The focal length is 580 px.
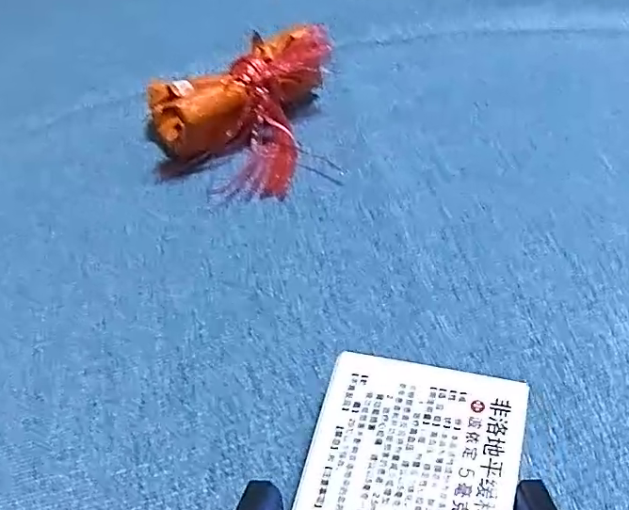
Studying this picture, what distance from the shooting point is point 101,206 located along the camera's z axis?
20.7cm

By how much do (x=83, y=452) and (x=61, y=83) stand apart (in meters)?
0.213

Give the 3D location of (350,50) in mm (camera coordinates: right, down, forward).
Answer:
(15, -97, 261)

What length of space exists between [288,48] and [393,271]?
3.94 inches

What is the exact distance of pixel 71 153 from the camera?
0.235m

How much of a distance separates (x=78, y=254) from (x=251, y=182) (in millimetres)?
66

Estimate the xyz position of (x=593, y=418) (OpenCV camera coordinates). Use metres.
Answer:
(0.072, 0.041, 0.133)

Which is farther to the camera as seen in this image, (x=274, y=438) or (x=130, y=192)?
(x=130, y=192)

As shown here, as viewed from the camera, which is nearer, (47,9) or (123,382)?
(123,382)

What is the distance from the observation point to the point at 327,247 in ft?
0.591

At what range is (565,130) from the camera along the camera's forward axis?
210 mm

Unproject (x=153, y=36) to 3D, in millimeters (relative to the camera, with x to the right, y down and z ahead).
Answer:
(-92, -124, 300)

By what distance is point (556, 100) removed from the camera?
0.734ft

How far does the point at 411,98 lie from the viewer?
22.9 cm

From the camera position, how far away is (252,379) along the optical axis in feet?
0.500

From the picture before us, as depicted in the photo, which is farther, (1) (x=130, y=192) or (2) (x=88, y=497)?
(1) (x=130, y=192)

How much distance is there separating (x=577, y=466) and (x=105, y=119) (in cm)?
23.2

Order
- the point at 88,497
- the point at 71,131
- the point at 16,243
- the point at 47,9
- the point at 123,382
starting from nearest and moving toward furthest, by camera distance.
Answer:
the point at 88,497 → the point at 123,382 → the point at 16,243 → the point at 71,131 → the point at 47,9

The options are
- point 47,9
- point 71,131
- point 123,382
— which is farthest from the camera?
point 47,9

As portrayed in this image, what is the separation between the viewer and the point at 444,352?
0.151 meters

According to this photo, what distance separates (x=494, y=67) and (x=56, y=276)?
0.654ft

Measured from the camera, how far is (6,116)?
0.888 ft

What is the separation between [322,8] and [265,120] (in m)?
0.120
